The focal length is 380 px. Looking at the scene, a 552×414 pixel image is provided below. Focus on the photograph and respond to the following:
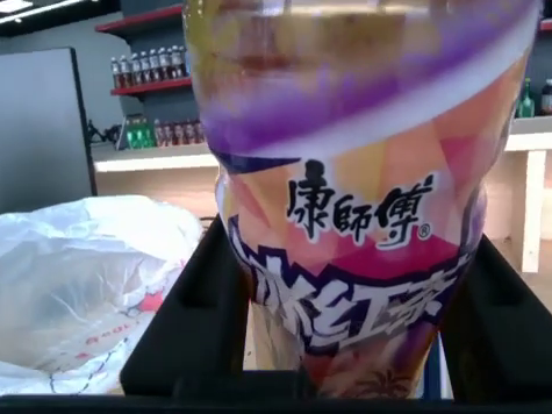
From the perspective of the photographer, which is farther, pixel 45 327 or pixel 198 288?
pixel 45 327

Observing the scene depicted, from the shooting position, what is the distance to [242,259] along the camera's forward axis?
0.085m

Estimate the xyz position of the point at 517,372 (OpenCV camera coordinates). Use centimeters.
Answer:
(4.3, 2.9, 6.3)

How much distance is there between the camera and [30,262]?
52.1 centimetres

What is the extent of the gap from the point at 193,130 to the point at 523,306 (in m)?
2.086

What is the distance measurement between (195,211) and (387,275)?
73.7cm

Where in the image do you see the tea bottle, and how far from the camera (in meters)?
(359, 183), 0.062 meters

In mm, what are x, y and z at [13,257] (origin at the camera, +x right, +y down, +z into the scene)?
(-326, 63, 506)

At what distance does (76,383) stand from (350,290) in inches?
15.39

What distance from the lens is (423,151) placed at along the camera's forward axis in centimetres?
5.9

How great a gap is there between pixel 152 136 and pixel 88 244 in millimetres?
1737

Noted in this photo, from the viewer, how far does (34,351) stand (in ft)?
1.598

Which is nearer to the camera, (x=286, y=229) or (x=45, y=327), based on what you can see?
(x=286, y=229)

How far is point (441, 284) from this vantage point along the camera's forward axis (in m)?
0.076

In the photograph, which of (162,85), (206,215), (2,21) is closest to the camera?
(206,215)

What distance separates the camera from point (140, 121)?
2.187 meters

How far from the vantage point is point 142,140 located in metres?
2.174

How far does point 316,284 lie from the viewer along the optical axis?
2.93 inches
